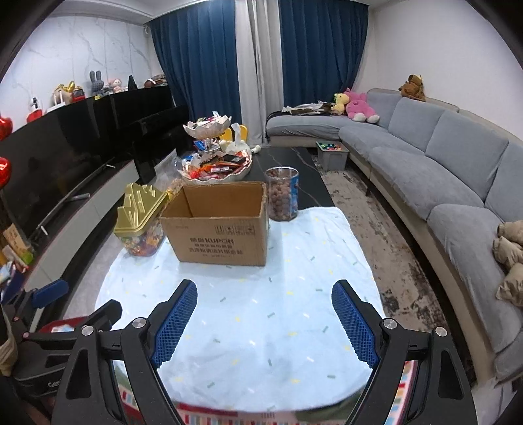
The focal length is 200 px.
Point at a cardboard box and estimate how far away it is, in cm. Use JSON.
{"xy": [213, 223], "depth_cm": 40.3}
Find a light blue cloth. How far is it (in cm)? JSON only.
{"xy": [264, 341], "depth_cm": 33.5}
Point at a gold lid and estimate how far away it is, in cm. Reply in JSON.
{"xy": [144, 201], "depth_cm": 52.0}
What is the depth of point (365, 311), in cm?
8.6
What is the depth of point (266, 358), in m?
0.308
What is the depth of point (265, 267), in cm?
47.9
